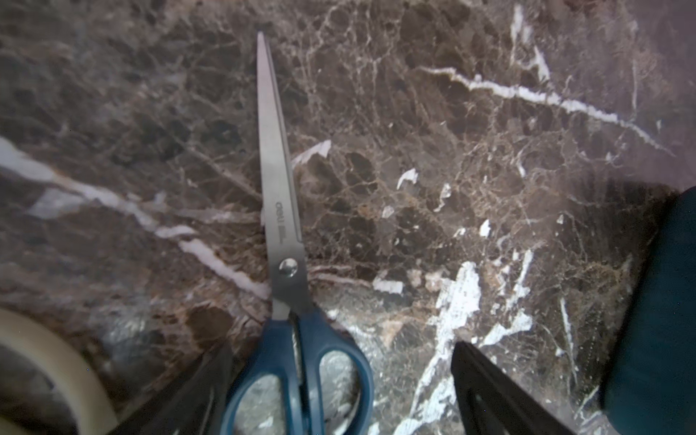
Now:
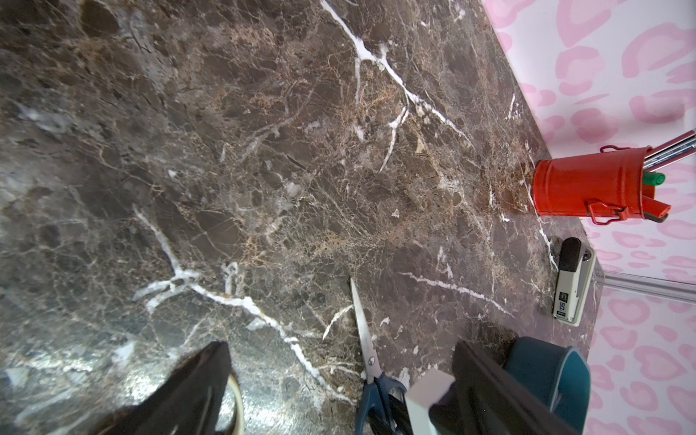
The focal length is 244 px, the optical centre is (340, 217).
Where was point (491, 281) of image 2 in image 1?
[631, 87]
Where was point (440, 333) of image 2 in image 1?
[531, 194]
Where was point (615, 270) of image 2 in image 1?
out of view
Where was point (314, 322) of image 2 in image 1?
[226, 189]
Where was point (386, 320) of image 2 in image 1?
[410, 175]
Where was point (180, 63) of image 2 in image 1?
out of view
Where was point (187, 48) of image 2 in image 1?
out of view
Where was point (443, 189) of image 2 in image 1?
out of view
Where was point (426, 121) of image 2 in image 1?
out of view
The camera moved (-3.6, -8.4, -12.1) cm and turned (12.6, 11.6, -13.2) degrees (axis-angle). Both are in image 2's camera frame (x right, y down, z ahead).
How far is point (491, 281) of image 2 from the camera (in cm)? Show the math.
Match in image 1: (631, 87)
Lens distortion: small, but non-square pixels can throw off triangulation
Estimated depth: about 34.5 cm
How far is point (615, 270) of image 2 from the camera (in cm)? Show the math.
Match in image 1: out of view, so can't triangulate
Estimated depth: about 66.7 cm
